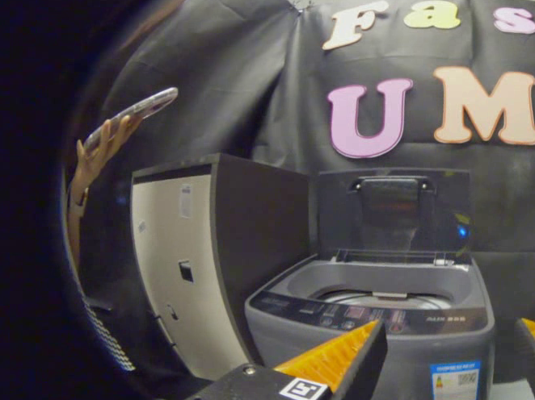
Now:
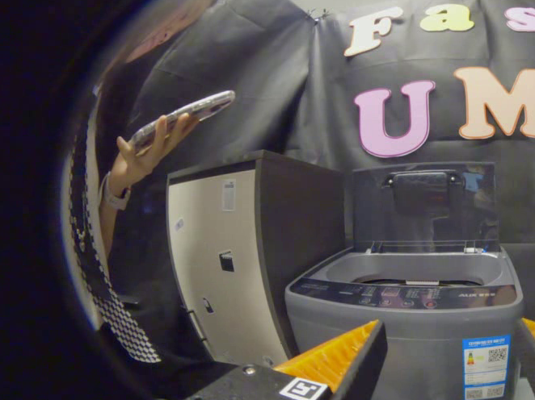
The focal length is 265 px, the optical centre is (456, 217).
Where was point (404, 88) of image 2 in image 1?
[380, 85]
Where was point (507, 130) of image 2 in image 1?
[485, 134]
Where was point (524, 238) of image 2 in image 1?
[497, 247]
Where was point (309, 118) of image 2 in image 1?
[281, 113]
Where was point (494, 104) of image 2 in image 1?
[472, 107]
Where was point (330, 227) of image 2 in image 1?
[294, 234]
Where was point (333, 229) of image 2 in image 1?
[296, 235]
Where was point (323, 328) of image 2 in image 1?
[286, 347]
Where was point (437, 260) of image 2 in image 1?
[405, 272]
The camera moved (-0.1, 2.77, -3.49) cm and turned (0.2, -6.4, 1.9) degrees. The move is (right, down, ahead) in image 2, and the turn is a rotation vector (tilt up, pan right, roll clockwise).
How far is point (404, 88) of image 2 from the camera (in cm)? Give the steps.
Same point in image 1: (380, 85)
Lens distortion: too large to triangulate
Depth ≈ 79.9 cm
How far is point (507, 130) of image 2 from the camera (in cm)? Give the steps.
Same point in image 1: (485, 134)
Lens distortion: too large to triangulate
Depth ≈ 78.6 cm
